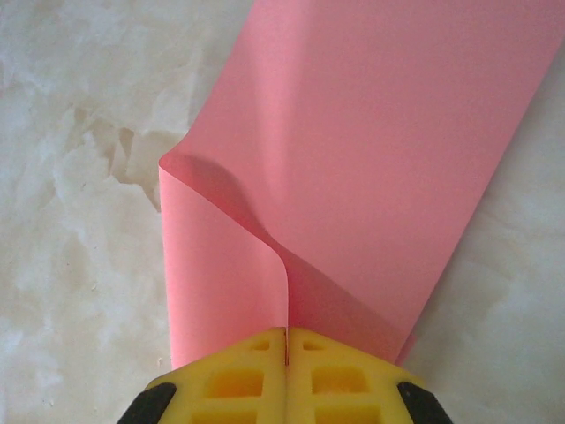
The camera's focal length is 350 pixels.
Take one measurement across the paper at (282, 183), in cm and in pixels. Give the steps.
True span ≈ 10.5 cm
Edges: (160, 183), (488, 183)
Apparent span = 488 - 160 = 328 px
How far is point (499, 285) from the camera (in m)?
0.080
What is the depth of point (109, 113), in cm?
15.2
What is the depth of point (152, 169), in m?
0.134
